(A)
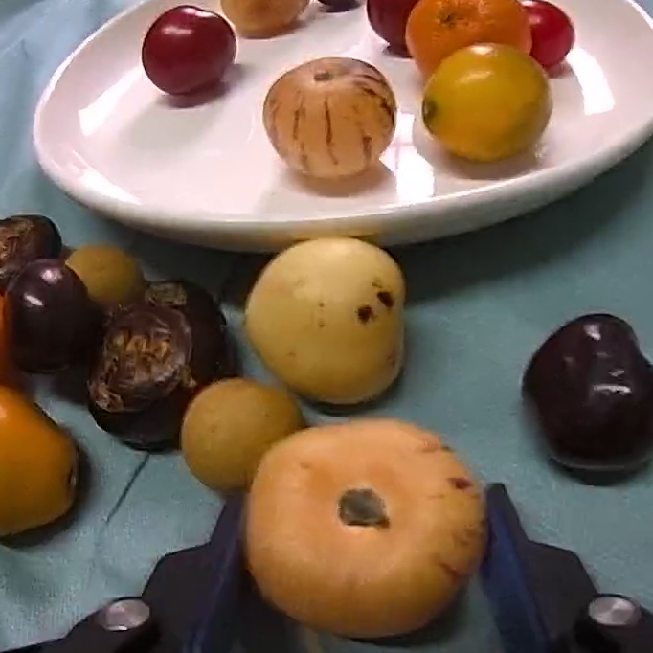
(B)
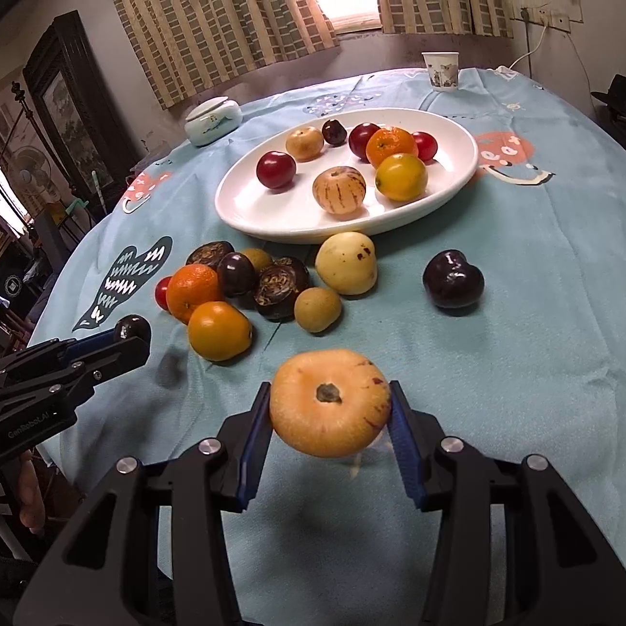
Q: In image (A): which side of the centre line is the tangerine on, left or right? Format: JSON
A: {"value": "right"}
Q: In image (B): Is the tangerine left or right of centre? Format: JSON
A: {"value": "left"}
